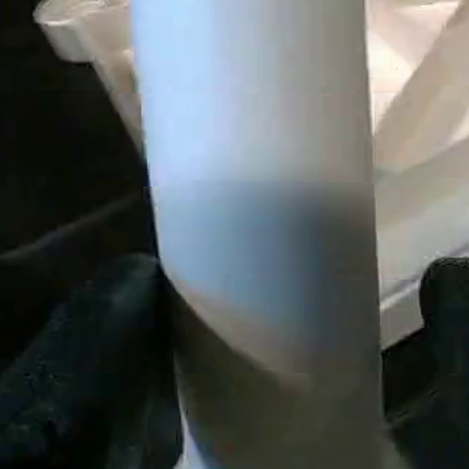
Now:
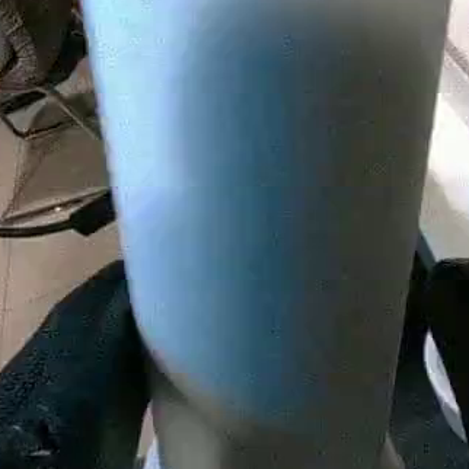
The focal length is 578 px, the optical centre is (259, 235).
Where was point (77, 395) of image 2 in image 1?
on the gripper
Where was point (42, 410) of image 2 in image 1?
on the gripper
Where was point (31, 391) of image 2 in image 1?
on the gripper
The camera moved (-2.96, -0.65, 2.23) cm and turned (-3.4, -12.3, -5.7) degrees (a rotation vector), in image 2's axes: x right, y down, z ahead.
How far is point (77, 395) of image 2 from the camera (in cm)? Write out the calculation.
Match in image 1: it moves with the camera, so can't triangulate
Estimated depth ≈ 6.8 cm
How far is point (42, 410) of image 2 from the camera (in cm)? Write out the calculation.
Match in image 1: it moves with the camera, so can't triangulate
Estimated depth ≈ 6.5 cm
